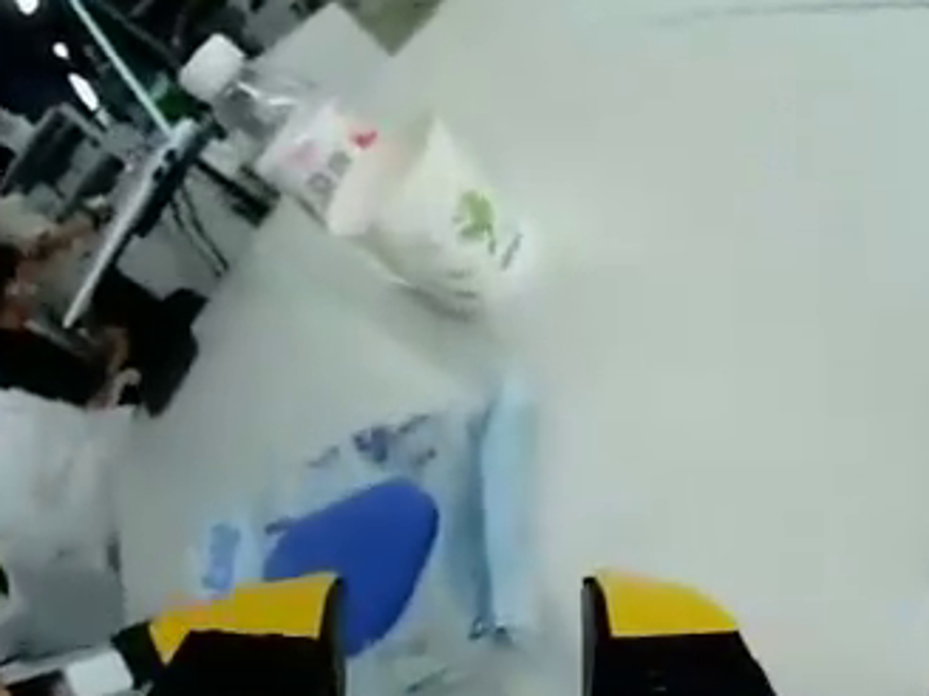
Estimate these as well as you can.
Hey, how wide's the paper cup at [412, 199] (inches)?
Somewhere near 2.3in.
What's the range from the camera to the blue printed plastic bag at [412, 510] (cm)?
It's roughly 22.7cm from the lens.
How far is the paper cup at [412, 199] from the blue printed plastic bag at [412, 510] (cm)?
Best guess: 12.3cm.
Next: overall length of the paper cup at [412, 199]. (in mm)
98mm, roughly.
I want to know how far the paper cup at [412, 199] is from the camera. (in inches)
9.2in or so.
